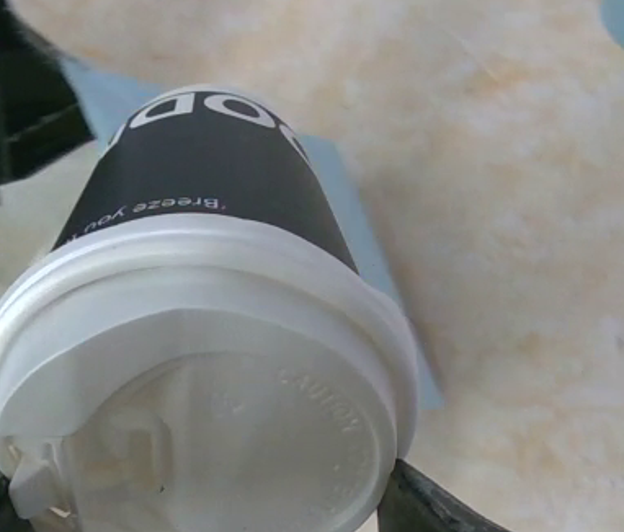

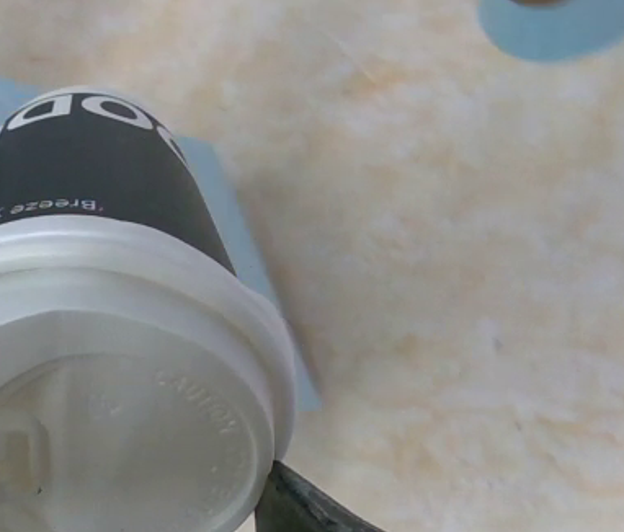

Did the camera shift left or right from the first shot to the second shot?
right
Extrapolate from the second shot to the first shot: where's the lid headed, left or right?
right
